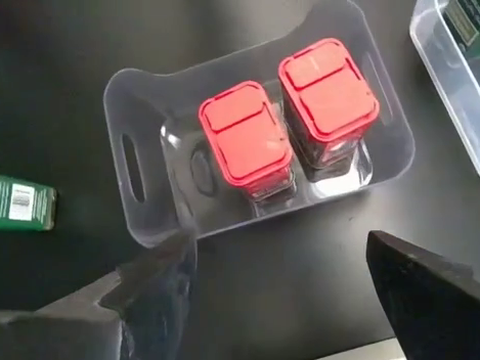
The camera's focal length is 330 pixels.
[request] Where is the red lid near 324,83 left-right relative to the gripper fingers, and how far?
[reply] 3.8 cm to the right
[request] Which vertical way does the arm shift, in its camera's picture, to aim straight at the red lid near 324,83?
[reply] up
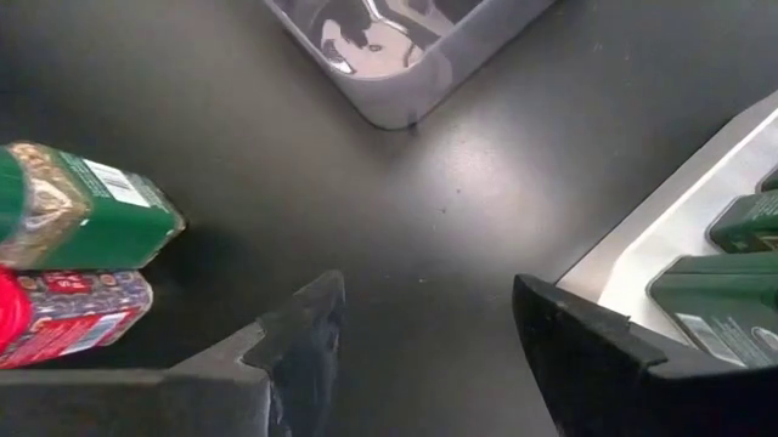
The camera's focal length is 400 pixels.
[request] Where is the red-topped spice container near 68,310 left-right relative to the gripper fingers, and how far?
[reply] 16.0 cm to the left
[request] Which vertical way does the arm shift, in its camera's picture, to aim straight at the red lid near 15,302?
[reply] down
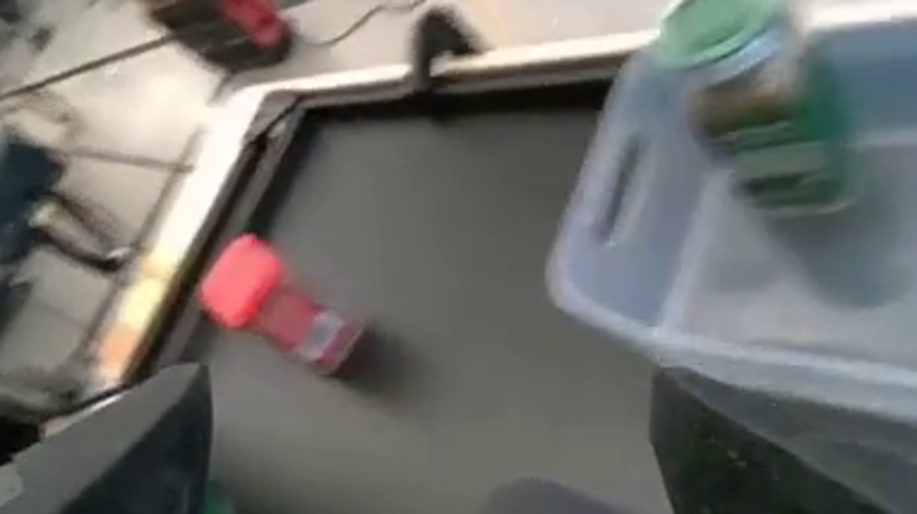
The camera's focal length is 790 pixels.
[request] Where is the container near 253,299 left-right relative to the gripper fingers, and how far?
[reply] 7.7 cm to the left
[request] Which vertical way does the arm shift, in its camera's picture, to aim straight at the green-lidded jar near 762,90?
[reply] up
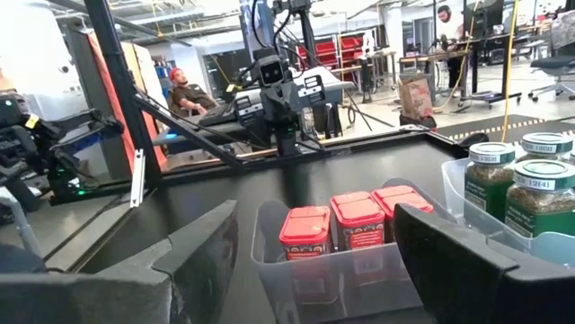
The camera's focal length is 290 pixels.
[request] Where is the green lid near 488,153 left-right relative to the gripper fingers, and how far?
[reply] 21.9 cm to the right
